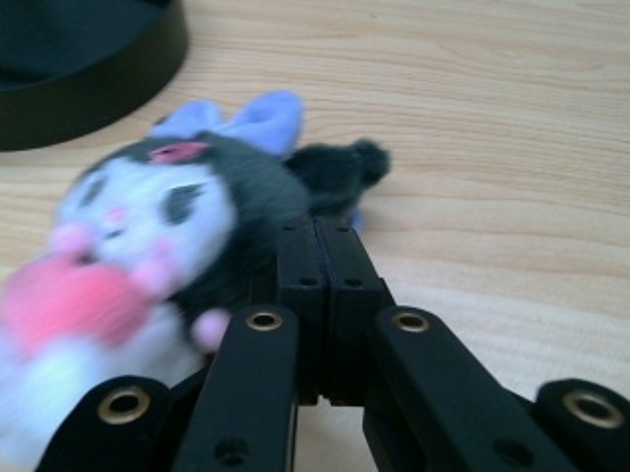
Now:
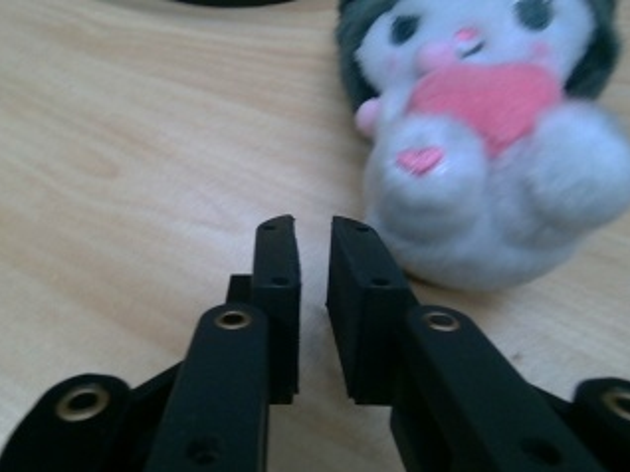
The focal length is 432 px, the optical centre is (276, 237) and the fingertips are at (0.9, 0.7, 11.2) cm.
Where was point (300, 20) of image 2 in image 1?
[83, 159]
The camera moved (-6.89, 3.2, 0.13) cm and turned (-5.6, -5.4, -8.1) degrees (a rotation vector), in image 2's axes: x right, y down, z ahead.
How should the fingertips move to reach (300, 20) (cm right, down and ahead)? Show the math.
In image 1: (83, 159)
Lens distortion: small
With the camera's turn undone = (83, 159) rotated by (5.6, 5.4, 8.1) degrees = (141, 95)
Disparity in x = 141 - 300 = -159 px
Pixels from centre = 141 - 276 = -135 px
Depth = (focal length × move right - pixels from centre × move ahead) / disparity = (432 × (-6.89) - (-135) × 0.13) / (-159) = (-2976.48 - (-17.55)) / (-159) = -2958.93 / (-159) = 18.6 cm
Right of the camera = (x - centre x) × depth / focal length = (300 - 276) × 18.6 / 432 = 1.0 cm
Down from the camera = (y - centre y) × depth / focal length = (20 - 237) × 18.6 / 432 = -9.3 cm
From the fingertips = (right, down, depth) - fingertips = (1.0, -9.3, 18.6) - (0.9, 0.7, 11.2) = (0.1, -10.0, 7.4) cm
If I closed now, would that point be between the fingertips? no
